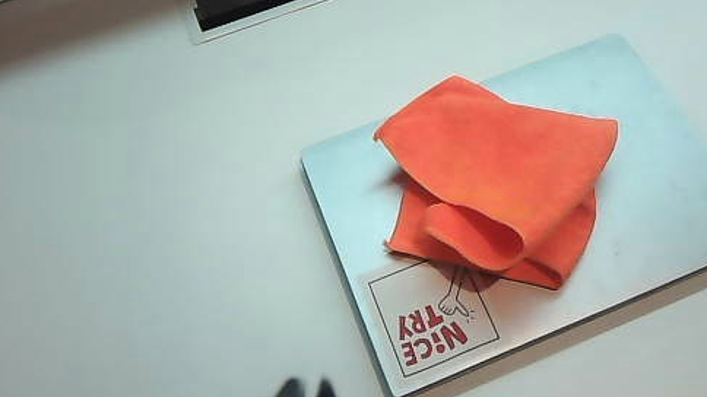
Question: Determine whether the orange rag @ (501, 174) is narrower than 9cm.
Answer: No.

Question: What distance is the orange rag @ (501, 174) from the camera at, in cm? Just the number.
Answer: 52.3

